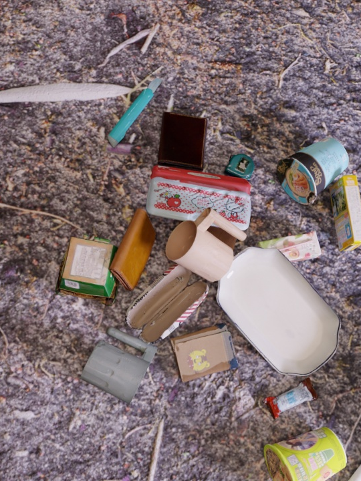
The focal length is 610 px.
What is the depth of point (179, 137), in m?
1.254
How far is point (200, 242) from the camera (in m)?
1.107
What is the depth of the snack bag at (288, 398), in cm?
118.1
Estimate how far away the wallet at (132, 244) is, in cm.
116.1
